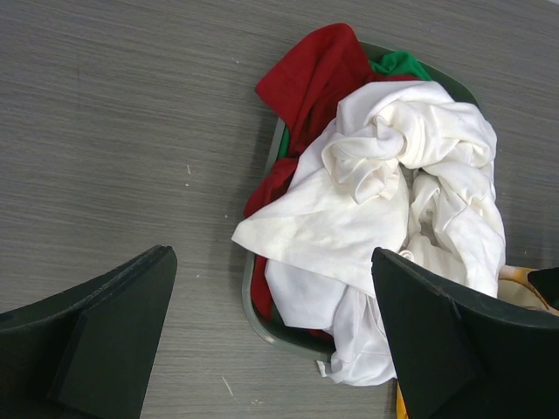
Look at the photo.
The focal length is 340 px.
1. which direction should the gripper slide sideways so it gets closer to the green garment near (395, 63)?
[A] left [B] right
B
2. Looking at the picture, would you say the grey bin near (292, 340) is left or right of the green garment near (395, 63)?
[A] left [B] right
A
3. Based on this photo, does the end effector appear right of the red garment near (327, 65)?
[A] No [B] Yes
A
